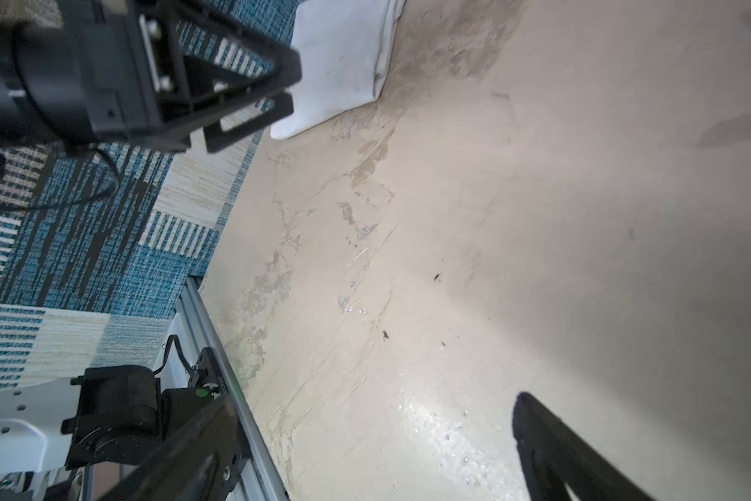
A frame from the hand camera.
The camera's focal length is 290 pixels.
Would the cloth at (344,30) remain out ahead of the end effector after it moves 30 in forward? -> No
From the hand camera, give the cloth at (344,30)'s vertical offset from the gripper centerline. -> Up 6.5 in
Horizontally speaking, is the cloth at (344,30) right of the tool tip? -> No
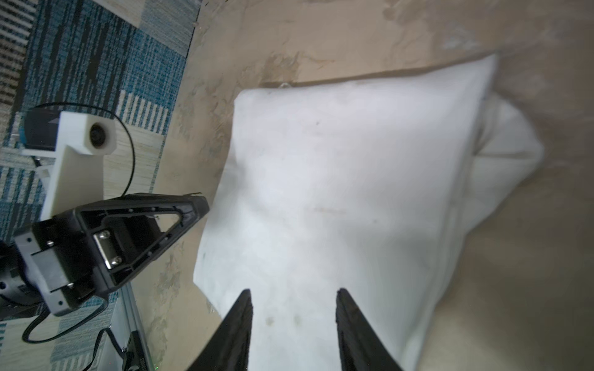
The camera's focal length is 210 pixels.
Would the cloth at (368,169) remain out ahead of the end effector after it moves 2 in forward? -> Yes
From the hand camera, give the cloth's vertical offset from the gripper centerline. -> Up 1.2 in
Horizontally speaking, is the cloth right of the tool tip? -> Yes
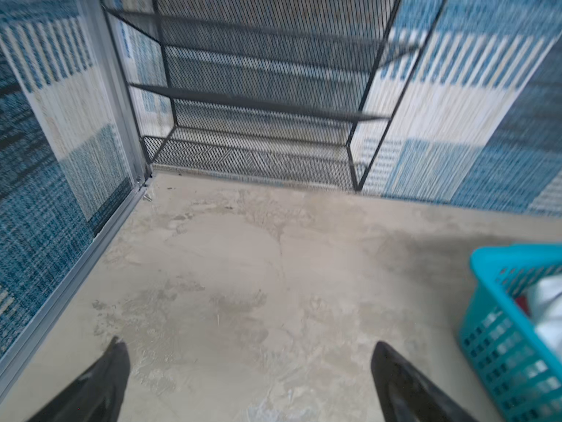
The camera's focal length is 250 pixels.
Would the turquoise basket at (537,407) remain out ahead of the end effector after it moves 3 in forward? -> No
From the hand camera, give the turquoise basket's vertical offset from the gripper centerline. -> Down 5.4 in
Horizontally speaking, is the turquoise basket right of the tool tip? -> Yes
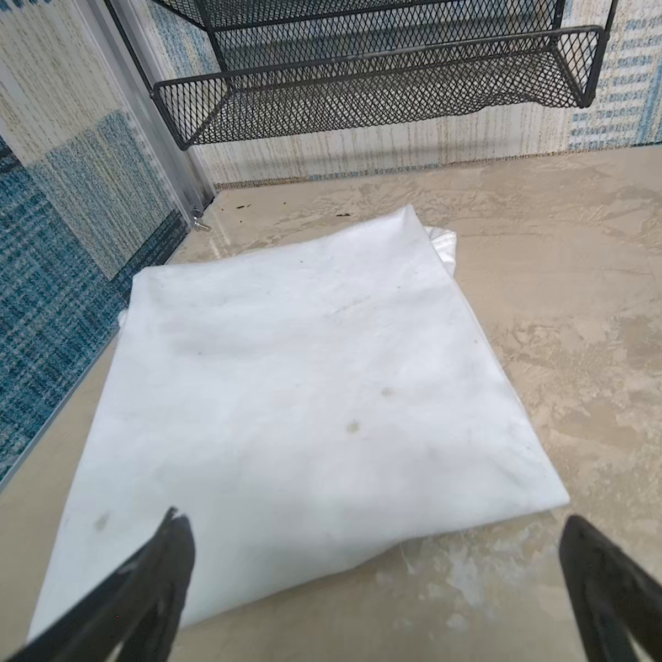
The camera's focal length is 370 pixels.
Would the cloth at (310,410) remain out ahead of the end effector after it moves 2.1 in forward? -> Yes
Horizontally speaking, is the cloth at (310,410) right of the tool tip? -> No
